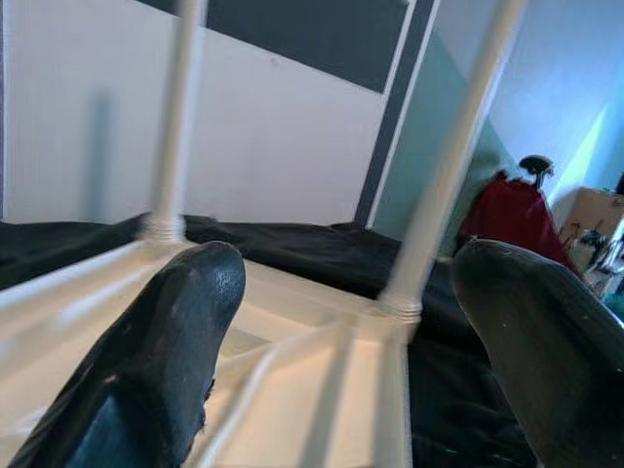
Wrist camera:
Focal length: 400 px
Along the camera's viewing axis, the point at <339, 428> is 29 cm out.
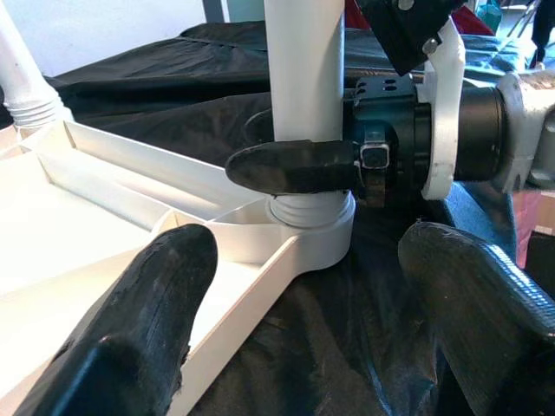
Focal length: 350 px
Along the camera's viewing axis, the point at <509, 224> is 19 cm out.
